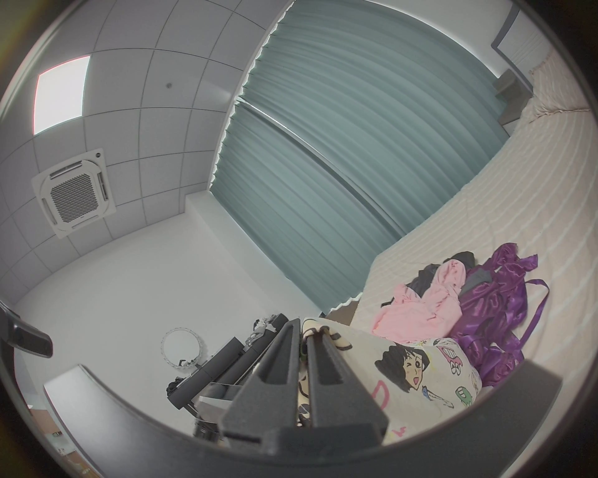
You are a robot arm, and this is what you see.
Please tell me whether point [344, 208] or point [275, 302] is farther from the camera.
point [275, 302]
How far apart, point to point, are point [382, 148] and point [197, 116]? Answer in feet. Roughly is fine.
7 ft
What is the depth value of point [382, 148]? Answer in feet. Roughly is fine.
4 ft
